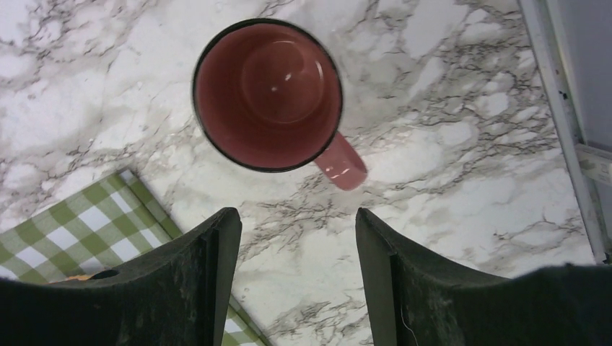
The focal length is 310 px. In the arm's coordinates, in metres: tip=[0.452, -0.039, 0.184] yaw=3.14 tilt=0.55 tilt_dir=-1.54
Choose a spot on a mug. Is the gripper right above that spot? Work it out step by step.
Mug: at (266, 88)
Where the gripper would land: (307, 139)
Gap right in the picture: about -0.036 m
Gap up in the picture: about 0.049 m
Picture right, in the arm's axes = (cos(yaw), sin(yaw)) = (cos(3.14), sin(3.14)) = (-1.000, 0.002)
Picture up, in the arm's axes = (-sin(yaw), cos(yaw)) = (-0.002, -1.000)
Move = gap right * picture right + gap up * picture up = -0.036 * (-1.000, 0.002) + 0.049 * (-0.002, -1.000) = (0.036, -0.049) m
Target = tip + move = (0.452, -0.039) + (0.036, -0.049) = (0.488, -0.088) m
Distance to move = sqrt(0.036^2 + (-0.049)^2) = 0.061 m
Lined up (within 0.02 m)? 0.061 >= 0.02, so no
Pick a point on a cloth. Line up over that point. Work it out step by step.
Cloth: at (109, 223)
Where the gripper would land: (307, 139)
Gap right in the picture: about -0.217 m
Gap up in the picture: about -0.090 m
Picture right, in the arm's axes = (cos(yaw), sin(yaw)) = (cos(3.14), sin(3.14)) = (-1.000, 0.002)
Picture up, in the arm's axes = (-sin(yaw), cos(yaw)) = (-0.002, -1.000)
Move = gap right * picture right + gap up * picture up = -0.217 * (-1.000, 0.002) + (-0.090) * (-0.002, -1.000) = (0.217, 0.090) m
Target = tip + move = (0.452, -0.039) + (0.217, 0.090) = (0.669, 0.051) m
Distance to move = sqrt(0.217^2 + 0.090^2) = 0.235 m
Lined up to begin with (within 0.02 m)? 0.235 >= 0.02, so no
